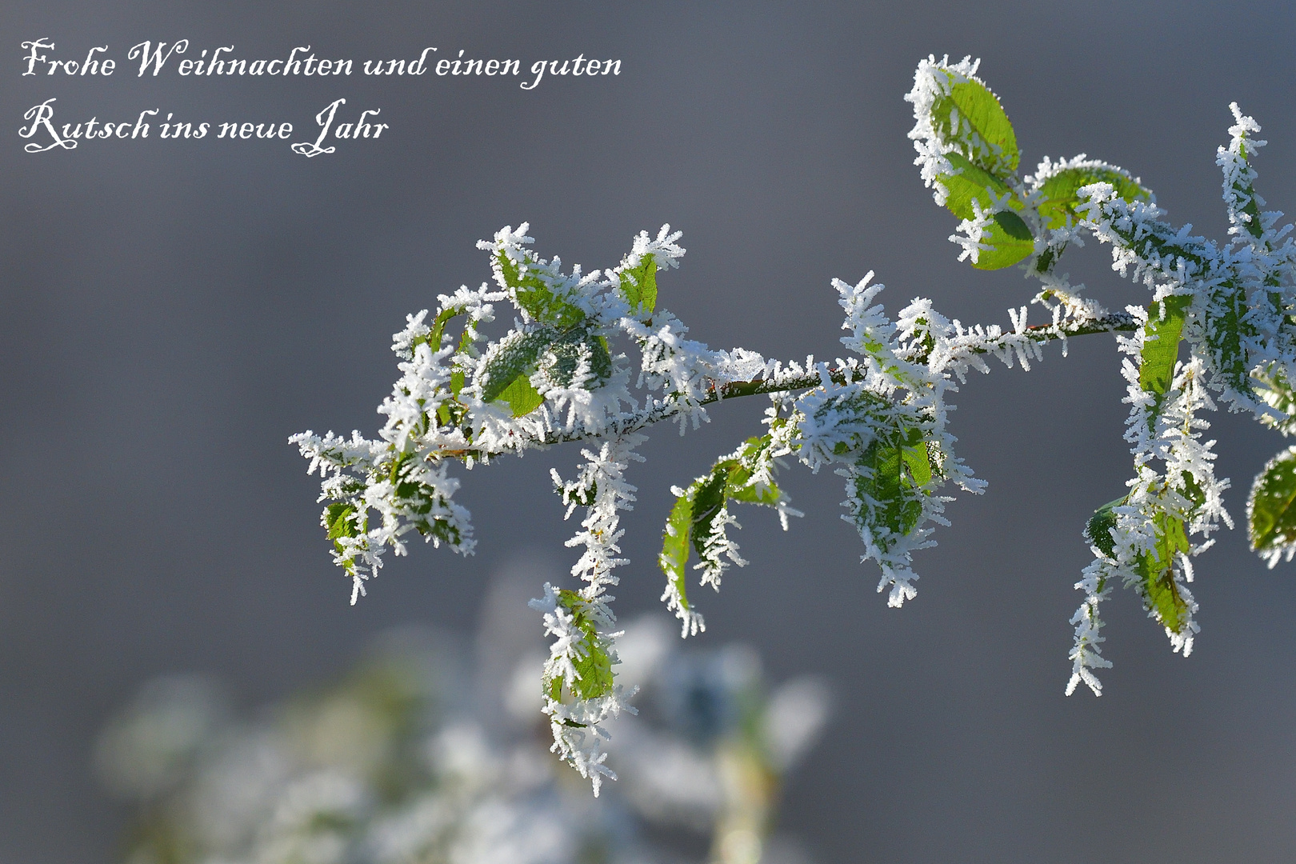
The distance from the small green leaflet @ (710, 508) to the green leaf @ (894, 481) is 2.3 cm.
